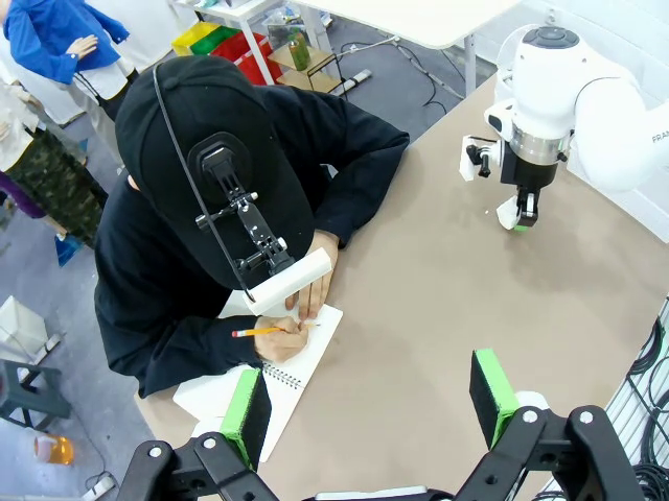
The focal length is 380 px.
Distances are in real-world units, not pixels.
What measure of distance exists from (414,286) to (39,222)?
301.7 cm

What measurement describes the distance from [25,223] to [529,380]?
3463 millimetres

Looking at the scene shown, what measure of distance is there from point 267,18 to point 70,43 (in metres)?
1.489

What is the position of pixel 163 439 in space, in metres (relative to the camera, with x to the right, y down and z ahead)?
(-0.305, 0.332, 0.578)

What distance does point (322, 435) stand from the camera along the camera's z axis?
0.535 m

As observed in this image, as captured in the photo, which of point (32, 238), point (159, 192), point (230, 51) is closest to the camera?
point (159, 192)

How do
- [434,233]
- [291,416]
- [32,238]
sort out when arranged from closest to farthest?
1. [291,416]
2. [434,233]
3. [32,238]

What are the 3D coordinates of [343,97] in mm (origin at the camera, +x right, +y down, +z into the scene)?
(60, -958, 2165)

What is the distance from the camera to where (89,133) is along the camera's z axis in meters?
2.785

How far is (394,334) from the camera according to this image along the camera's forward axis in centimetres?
58.5

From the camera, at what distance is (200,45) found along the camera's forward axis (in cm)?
214.2

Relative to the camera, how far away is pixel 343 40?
8.169 feet

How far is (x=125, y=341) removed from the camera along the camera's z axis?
1.879ft

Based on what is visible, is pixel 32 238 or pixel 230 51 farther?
pixel 32 238

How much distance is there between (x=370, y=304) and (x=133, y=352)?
0.418 meters

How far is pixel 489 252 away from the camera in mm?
610

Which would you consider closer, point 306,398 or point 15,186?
point 306,398

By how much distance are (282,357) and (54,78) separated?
4.461 feet

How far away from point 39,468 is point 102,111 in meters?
2.007

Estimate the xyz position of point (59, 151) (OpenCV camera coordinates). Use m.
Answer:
(-1.290, -0.488, 1.406)

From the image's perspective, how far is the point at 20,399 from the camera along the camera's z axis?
1.275 meters

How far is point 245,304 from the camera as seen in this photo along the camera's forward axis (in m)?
0.661

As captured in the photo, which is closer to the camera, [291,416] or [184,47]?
[291,416]
